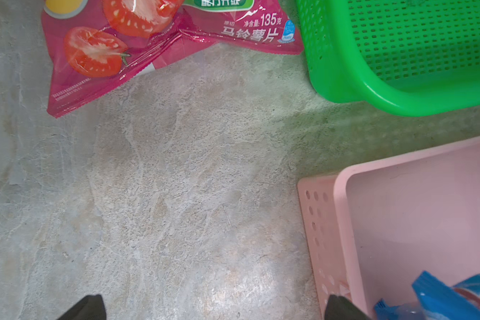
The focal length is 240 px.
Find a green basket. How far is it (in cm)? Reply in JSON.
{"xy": [436, 27], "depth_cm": 29.3}
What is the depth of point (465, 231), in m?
0.291
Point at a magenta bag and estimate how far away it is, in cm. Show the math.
Pixel: (140, 4)
Edges: (43, 30), (282, 11)
Apparent size = sqrt((282 - 43)^2 + (30 - 11)^2) = 240 px
True size ≈ 16.5 cm
Distance = focal length * true size / apparent size = 240 * 16.5 / 240 = 16.5 cm
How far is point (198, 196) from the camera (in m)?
0.240
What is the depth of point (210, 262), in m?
0.239
